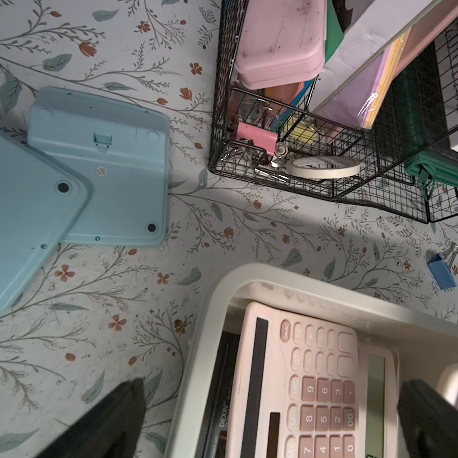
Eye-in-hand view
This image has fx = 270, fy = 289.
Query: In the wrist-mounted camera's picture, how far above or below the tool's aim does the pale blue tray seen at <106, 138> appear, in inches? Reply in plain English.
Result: Nudge it 2.1 inches up.
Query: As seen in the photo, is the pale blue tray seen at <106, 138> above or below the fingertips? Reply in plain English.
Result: The pale blue tray seen at <106, 138> appears above the fingertips in the photo.
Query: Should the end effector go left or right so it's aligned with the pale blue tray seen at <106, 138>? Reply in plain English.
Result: My answer: left.
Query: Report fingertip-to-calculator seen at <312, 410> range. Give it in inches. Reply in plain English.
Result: Roughly 6.9 inches.
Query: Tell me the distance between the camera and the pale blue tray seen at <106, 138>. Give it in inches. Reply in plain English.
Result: Maybe 10.0 inches.
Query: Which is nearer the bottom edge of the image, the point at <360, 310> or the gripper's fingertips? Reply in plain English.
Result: The gripper's fingertips are closer to the bottom edge than the point at <360, 310>.
